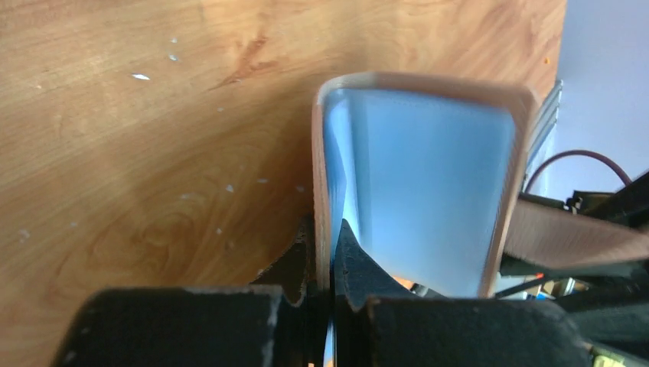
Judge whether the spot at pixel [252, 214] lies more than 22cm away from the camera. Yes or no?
No.

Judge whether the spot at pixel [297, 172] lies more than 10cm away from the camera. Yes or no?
Yes.

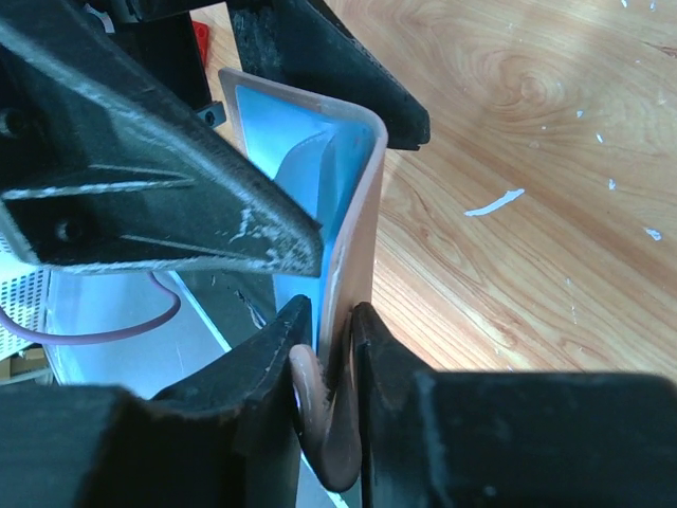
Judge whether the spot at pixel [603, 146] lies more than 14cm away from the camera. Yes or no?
Yes.

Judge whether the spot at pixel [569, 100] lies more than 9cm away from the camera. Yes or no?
Yes.

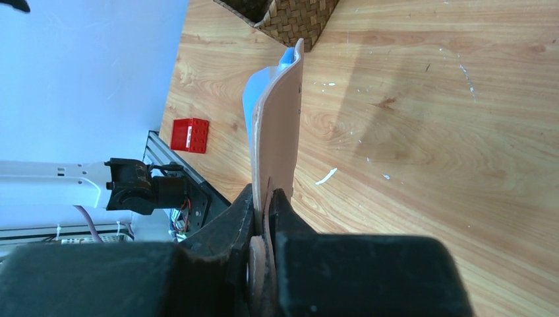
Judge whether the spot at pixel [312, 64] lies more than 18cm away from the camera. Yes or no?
Yes.

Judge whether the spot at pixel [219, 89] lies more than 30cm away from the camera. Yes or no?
Yes.

